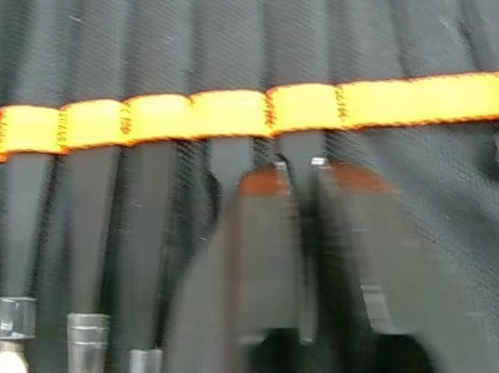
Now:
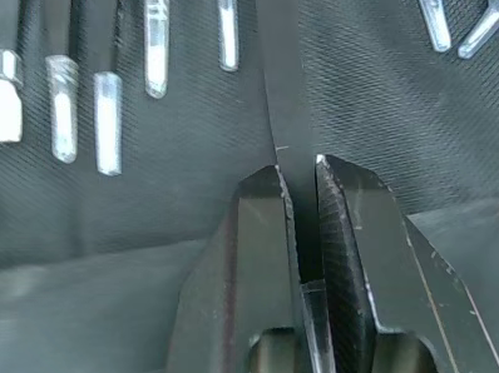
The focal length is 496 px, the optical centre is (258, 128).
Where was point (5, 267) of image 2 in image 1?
out of view
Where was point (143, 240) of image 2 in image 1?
out of view
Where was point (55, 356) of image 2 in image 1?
out of view
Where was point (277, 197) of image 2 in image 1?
on the gripper
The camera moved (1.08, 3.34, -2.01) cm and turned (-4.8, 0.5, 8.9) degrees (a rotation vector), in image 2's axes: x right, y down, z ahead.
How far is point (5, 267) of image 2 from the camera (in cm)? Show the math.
Same point in image 1: out of view, so can't triangulate
Depth ≈ 9.5 cm
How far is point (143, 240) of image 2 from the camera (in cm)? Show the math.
Same point in image 1: out of view, so can't triangulate
Depth ≈ 9.6 cm
